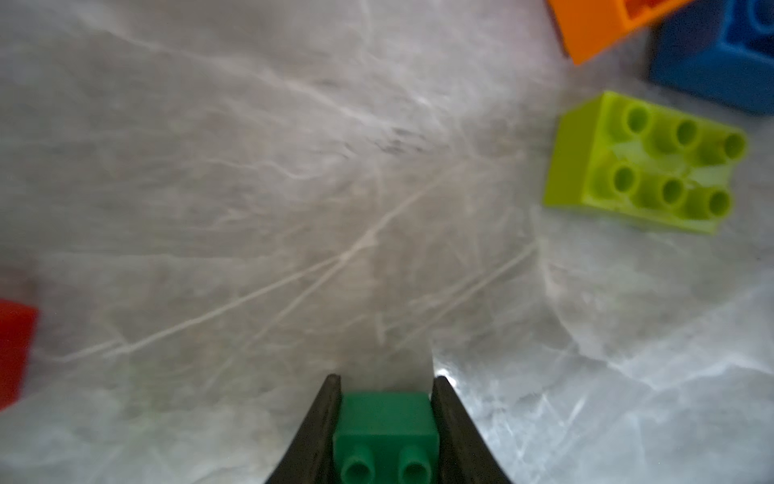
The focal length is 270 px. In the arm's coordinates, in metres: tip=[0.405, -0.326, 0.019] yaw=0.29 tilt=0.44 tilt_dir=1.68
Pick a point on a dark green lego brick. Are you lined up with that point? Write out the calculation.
Dark green lego brick: at (385, 436)
Where the gripper would land: (385, 392)
Offset right in the image ≈ -0.001 m
Offset up in the image ≈ -0.001 m
Image right, in the arm's axes = (cos(yaw), sin(yaw)) = (cos(0.29), sin(0.29)) = (0.958, 0.286)
Image up, in the arm's axes = (-sin(yaw), cos(yaw)) = (-0.286, 0.958)
Move = offset right × image right + offset up × image up = -0.001 × (0.958, 0.286) + (-0.001) × (-0.286, 0.958) = (-0.001, -0.001) m
Goal = tip + move = (0.405, -0.326) + (-0.001, -0.001) = (0.404, -0.327) m
Distance to move = √((-0.001)² + (-0.001)²) = 0.001 m
Lined up (within 0.02 m)? 0.001 < 0.02, so yes
